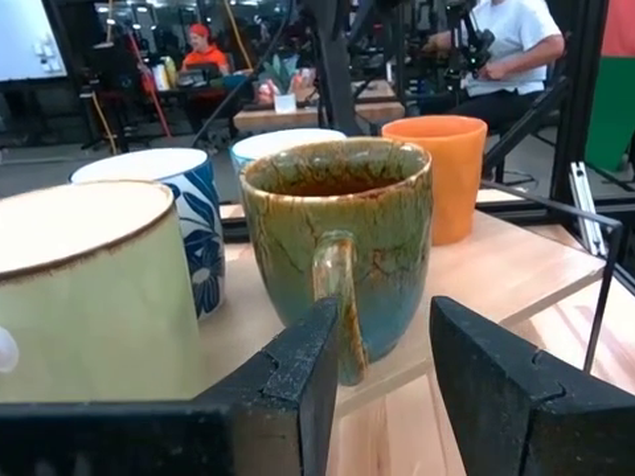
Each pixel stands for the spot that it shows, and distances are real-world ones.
The vector from the spot at [539, 270] to the spot at [422, 172] has a length of 0.184 m.
In the depth comparison of the spot at [470, 208] and the spot at [41, 73], the closer one is the spot at [470, 208].
Seen from the camera, the spot at [422, 172] lies further off than the spot at [74, 397] by about 0.037 m.
Along the camera's viewing axis, the spot at [232, 44] is 3.758 m out.
Comparing how far the spot at [127, 61] and the spot at [539, 270] are from the camera, the nearer is the spot at [539, 270].
